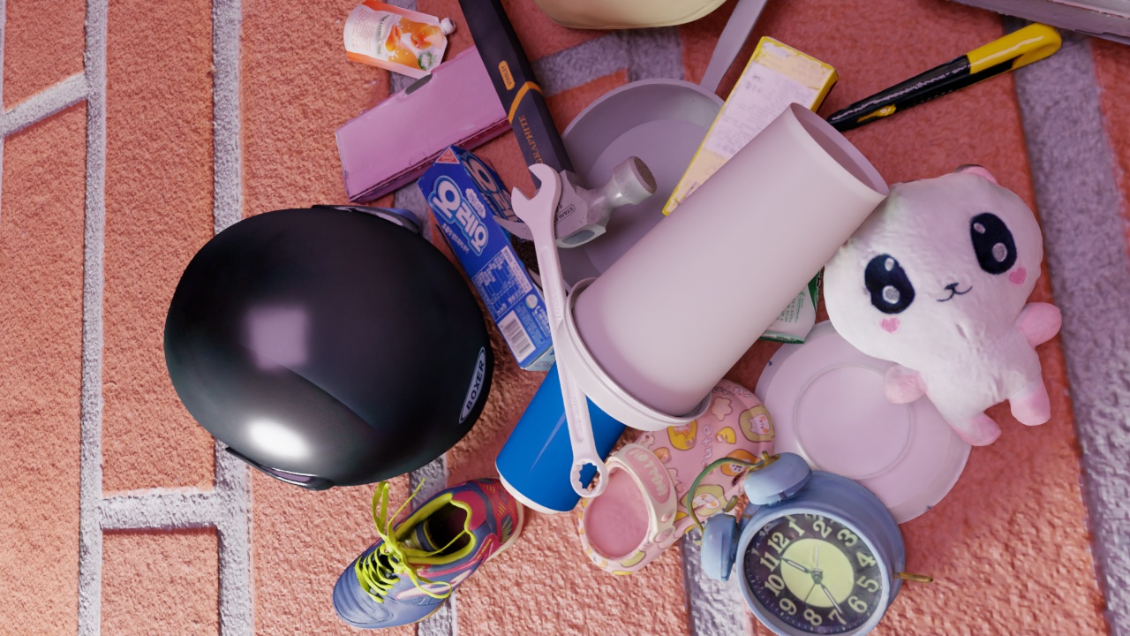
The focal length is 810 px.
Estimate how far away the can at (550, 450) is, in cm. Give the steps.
Opposite edges: (589, 398), (522, 502)
Real size parallel to the image plane ≈ 10.3 cm
Apparent size = √((589 − 522)² + (502 − 398)²) = 124 px
Distance from the camera = focal length × real size ÷ apparent size = 810 × 10.3 ÷ 124 = 67.3 cm
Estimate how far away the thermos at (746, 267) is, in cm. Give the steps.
Opposite edges: (834, 129), (589, 395)
Real size parallel to the image plane ≈ 24.5 cm
Apparent size = √((834 − 589)² + (395 − 129)²) = 362 px
Distance from the camera = focal length × real size ÷ apparent size = 810 × 24.5 ÷ 362 = 54.8 cm
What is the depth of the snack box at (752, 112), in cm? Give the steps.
Opposite edges: (770, 37), (668, 214)
Real size parallel to the image plane ≈ 15.3 cm
Apparent size = √((770 − 668)² + (214 − 37)²) = 204 px
Distance from the camera = focal length × real size ÷ apparent size = 810 × 15.3 ÷ 204 = 60.8 cm
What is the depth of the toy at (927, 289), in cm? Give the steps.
Opposite edges: (972, 164), (974, 446)
Real size parallel to the image plane ≈ 18.6 cm
Apparent size = √((974 − 972)² + (446 − 164)²) = 282 px
Distance from the camera = focal length × real size ÷ apparent size = 810 × 18.6 ÷ 282 = 53.4 cm
